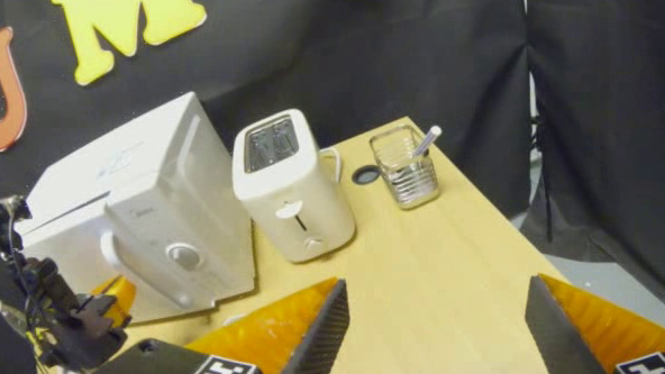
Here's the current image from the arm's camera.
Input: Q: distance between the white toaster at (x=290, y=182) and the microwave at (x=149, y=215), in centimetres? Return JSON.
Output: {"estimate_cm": 18.2}
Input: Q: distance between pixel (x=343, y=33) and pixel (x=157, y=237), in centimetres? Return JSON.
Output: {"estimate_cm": 60.4}
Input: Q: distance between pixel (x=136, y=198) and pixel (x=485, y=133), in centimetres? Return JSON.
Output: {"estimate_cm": 89.6}
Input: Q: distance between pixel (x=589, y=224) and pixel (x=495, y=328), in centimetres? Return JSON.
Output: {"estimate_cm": 90.8}
